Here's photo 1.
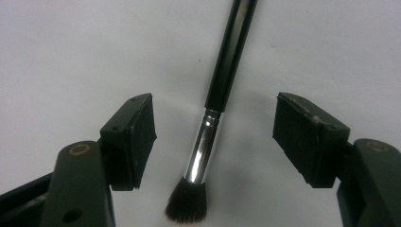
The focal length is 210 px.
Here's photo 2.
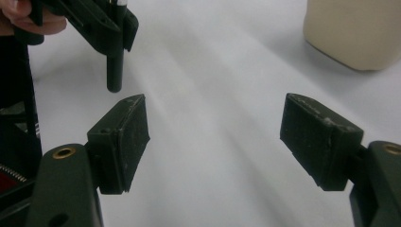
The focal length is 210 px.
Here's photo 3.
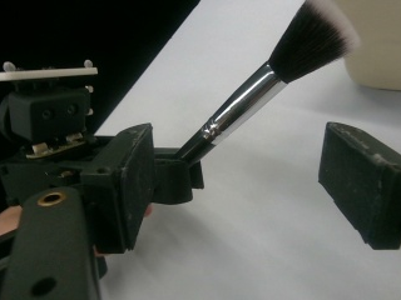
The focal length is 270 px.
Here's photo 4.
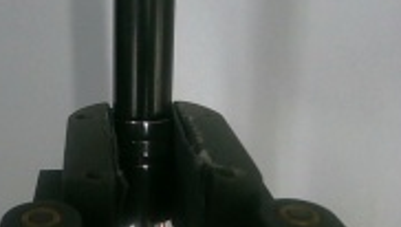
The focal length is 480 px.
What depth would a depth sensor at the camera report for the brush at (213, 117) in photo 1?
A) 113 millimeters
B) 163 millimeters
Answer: A
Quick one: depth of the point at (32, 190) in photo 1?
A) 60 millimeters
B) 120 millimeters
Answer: A
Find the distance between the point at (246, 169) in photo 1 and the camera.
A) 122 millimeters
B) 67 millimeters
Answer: A
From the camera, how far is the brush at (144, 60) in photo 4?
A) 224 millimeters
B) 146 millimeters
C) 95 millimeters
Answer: C
